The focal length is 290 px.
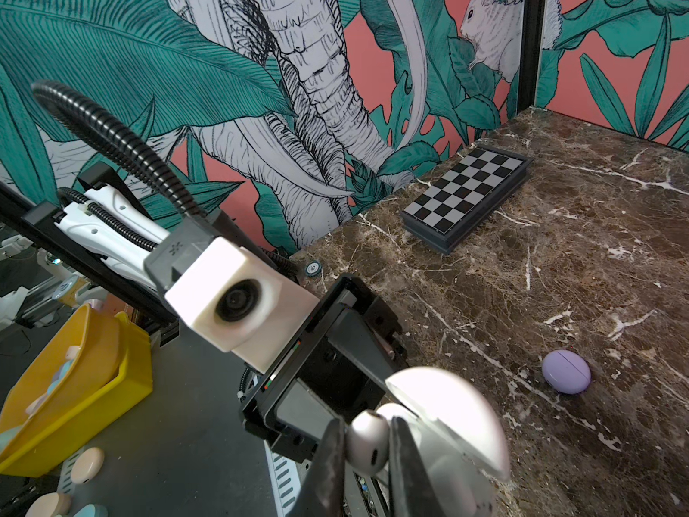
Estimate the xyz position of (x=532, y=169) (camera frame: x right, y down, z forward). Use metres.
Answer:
(0.392, -0.172, 0.582)

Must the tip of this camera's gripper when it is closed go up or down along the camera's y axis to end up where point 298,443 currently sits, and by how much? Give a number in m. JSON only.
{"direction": "down", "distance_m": 0.048}

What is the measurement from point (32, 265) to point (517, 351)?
1282 millimetres

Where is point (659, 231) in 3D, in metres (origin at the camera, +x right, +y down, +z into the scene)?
(0.481, -0.039, 0.410)

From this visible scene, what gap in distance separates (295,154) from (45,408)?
57.3cm

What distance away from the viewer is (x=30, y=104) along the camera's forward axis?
0.441 m

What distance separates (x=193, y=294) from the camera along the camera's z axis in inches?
4.30

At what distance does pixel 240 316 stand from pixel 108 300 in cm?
86.5

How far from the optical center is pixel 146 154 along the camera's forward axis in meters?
0.145

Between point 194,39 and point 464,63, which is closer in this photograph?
point 194,39

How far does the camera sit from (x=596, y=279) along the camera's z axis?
0.402 meters

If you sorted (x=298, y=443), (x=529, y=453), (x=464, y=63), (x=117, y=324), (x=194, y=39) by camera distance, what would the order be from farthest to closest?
(x=464, y=63) → (x=117, y=324) → (x=194, y=39) → (x=529, y=453) → (x=298, y=443)

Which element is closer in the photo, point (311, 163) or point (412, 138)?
point (311, 163)

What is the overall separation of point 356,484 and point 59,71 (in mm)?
612

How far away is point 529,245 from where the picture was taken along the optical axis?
0.475 metres

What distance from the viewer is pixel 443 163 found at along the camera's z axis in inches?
27.38

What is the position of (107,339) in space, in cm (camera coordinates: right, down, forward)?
(-41.8, 13.4, 53.8)

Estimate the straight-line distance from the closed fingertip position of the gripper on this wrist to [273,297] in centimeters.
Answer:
6.3

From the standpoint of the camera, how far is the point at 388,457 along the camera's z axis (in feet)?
0.252

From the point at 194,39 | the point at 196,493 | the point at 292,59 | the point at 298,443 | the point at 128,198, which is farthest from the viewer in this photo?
the point at 292,59

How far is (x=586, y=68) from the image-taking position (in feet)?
1.933

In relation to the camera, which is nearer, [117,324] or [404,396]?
[404,396]

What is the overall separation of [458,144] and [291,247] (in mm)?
501

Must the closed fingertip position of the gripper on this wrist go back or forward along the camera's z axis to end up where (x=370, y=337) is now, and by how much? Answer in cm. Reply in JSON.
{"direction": "forward", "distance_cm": 5.5}

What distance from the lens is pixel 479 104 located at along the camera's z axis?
710 millimetres

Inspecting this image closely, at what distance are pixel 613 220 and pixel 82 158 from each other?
2.833 ft

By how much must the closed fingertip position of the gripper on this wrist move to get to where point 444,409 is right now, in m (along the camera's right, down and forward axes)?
(0.028, -0.004, 0.003)
